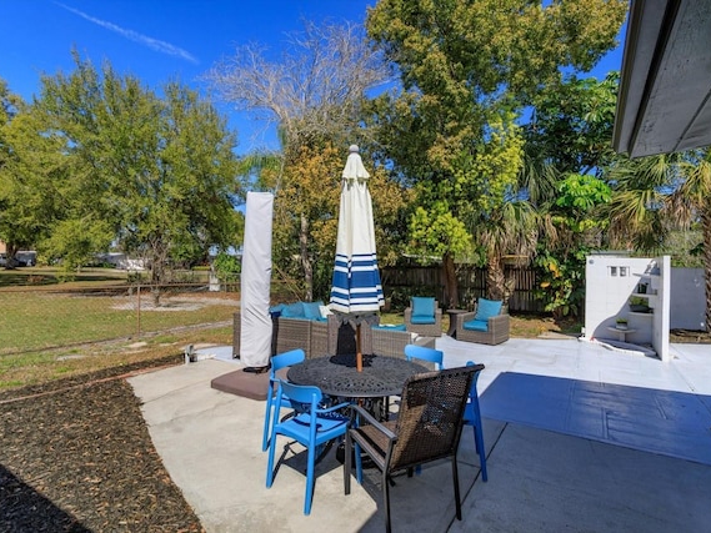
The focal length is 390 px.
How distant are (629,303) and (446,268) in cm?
476

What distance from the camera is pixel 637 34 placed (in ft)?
5.91

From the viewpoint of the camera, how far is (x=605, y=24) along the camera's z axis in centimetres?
955

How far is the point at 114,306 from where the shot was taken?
1334 cm

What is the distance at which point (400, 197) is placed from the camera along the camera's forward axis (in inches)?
406

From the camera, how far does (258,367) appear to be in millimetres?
5136

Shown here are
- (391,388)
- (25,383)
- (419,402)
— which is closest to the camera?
(419,402)

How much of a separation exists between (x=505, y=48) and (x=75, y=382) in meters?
10.7

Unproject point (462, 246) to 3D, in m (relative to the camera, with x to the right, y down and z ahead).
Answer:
(2.74, -0.51, 9.83)

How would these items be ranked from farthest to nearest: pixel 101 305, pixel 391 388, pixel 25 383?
pixel 101 305
pixel 25 383
pixel 391 388

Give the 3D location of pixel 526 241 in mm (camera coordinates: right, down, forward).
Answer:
(4552, -662, 10211)

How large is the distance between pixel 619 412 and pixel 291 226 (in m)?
8.94

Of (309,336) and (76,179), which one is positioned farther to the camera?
(76,179)

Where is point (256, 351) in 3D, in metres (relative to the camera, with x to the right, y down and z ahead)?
(-1.29, 1.12, 5.16)

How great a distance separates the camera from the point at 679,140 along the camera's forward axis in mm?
3228

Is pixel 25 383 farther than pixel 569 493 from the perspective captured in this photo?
Yes

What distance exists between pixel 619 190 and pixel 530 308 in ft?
13.1

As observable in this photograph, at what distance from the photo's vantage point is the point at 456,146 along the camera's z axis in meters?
9.70

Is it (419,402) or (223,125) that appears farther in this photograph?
(223,125)

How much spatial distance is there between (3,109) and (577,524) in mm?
25690

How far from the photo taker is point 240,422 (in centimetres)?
390

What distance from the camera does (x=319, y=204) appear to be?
412 inches

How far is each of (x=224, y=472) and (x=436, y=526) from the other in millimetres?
1623
